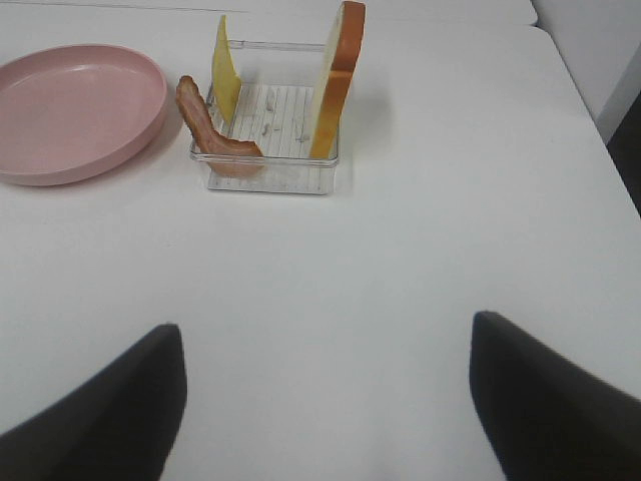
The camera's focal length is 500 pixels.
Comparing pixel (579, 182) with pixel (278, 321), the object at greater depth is pixel (579, 182).
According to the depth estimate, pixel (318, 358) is 37.1 cm from the camera.
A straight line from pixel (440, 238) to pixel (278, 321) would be 16.2 cm long.
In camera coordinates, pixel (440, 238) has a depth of 44.5 cm.
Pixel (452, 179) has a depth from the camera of 49.2 cm.
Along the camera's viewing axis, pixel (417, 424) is 34.1 cm out.
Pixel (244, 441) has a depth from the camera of 33.3 cm.
